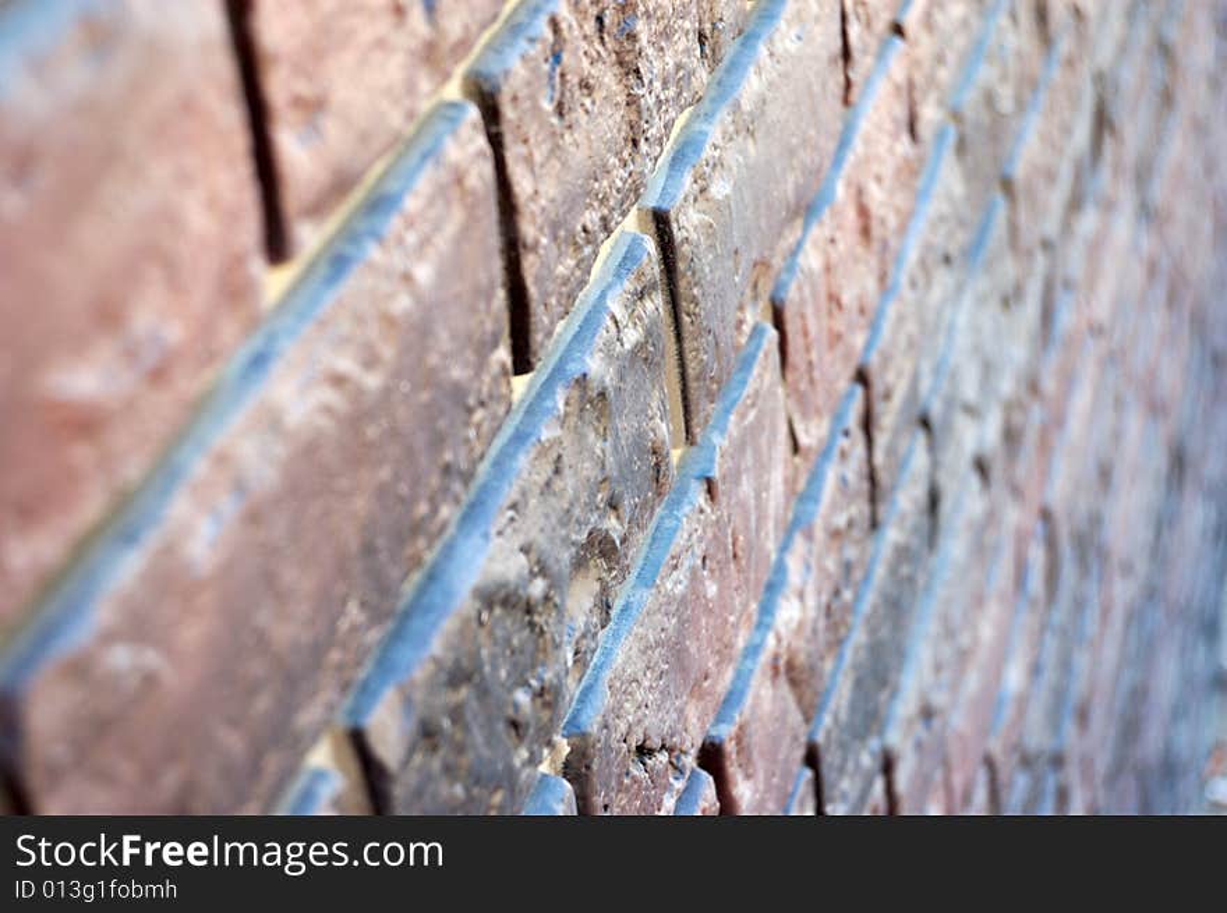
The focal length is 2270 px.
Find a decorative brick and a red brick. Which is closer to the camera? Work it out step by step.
Decorative brick: pixel (526, 563), depth ≈ 58.8 cm
Red brick: pixel (688, 605), depth ≈ 69.8 cm
Depths: 58.8 < 69.8
Answer: decorative brick
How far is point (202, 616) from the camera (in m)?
0.46
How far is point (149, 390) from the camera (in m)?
0.45
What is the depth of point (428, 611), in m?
0.55
